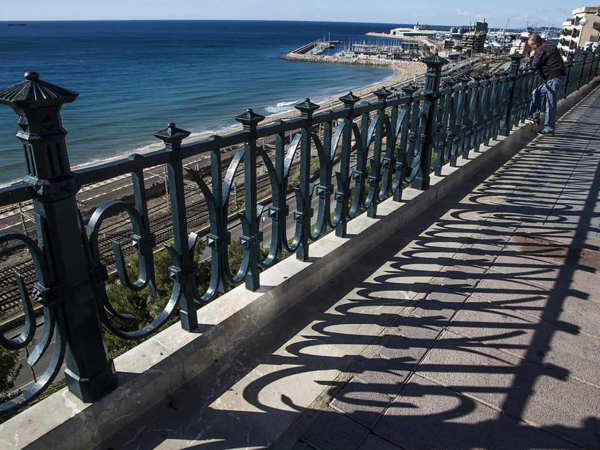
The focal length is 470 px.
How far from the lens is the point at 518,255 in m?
4.07

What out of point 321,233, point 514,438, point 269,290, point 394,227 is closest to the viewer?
point 514,438

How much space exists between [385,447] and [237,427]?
71cm

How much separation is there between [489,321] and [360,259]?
1174 millimetres

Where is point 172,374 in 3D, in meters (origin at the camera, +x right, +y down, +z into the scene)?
(-0.67, 0.78, 2.45)

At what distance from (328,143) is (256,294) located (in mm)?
1201

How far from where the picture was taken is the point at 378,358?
2723 mm

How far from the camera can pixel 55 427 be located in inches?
78.0

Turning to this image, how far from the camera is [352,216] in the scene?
3.92 m

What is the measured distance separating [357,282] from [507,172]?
156 inches

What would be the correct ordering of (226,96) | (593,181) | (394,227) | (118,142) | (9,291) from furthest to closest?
(226,96), (118,142), (9,291), (593,181), (394,227)

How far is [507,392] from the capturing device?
2463mm

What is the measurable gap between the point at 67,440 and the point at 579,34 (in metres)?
89.0

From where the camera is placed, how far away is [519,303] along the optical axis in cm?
331

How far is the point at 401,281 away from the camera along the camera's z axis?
3.59 meters

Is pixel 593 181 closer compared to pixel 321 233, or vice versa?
pixel 321 233

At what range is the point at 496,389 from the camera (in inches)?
97.9

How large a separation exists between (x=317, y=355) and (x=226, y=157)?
44.5m

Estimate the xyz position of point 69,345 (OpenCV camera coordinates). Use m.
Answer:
(-1.00, 0.53, 2.06)

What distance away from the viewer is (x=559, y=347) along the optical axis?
283 centimetres

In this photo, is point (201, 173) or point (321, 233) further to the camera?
point (201, 173)

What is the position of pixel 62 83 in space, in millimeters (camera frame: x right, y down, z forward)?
(-38886, -23075, 78633)

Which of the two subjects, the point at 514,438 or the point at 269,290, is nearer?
the point at 514,438
